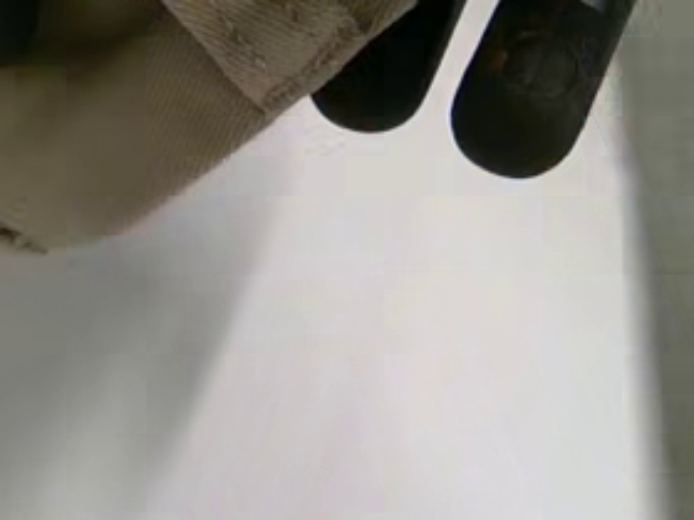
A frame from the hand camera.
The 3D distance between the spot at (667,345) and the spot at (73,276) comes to 0.690 meters.
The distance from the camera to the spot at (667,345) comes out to 0.815 meters.
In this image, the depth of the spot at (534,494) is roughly 0.300 meters.
